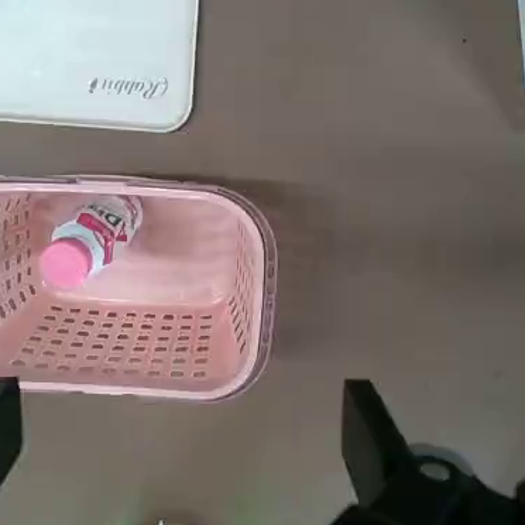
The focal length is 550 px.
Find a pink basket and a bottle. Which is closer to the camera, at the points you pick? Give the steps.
Pink basket: pixel (172, 322), depth ≈ 63.5 cm
Bottle: pixel (103, 226), depth ≈ 49.5 cm
Compare the depths: 49.5 < 63.5
Answer: bottle
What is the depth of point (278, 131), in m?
0.614
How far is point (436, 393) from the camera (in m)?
0.672
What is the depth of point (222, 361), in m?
0.538
